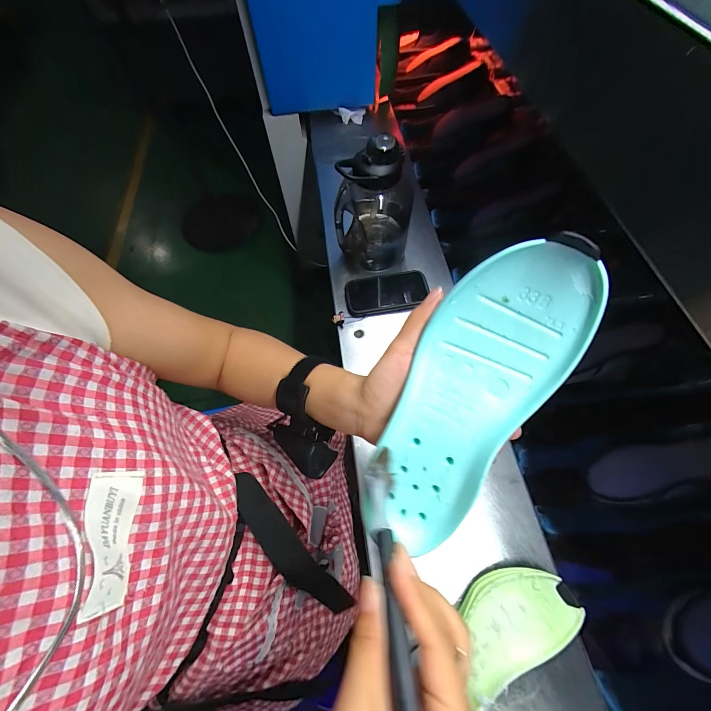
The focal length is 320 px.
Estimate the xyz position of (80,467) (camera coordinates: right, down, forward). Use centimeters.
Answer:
(-13.9, 5.6, 16.0)

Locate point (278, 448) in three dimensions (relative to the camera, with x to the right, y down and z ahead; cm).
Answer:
(-9.5, 11.3, 39.0)

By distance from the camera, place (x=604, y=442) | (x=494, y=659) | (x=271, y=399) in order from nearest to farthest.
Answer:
1. (x=271, y=399)
2. (x=494, y=659)
3. (x=604, y=442)

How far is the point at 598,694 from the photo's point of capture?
1.163 ft

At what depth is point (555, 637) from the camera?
35.2 centimetres

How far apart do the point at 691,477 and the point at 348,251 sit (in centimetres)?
64.2

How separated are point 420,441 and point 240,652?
268mm

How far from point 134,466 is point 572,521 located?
0.58 metres

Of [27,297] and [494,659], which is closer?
[27,297]

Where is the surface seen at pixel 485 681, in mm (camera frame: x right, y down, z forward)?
(140, 350, 342)

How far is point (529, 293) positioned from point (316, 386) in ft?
0.57

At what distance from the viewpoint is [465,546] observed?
443 mm

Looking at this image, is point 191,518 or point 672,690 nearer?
point 191,518

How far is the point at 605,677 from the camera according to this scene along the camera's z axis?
1.326 feet

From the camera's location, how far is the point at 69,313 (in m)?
0.18

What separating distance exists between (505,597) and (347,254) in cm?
58.9

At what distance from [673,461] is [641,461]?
36 mm

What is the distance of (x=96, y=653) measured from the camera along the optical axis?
15.2 centimetres

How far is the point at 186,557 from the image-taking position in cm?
22.2

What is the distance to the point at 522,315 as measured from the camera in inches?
8.01

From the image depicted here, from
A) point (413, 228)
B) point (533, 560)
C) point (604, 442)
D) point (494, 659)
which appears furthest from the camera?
point (413, 228)

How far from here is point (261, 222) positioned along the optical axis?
1539 millimetres

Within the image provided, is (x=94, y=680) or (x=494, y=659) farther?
(x=494, y=659)
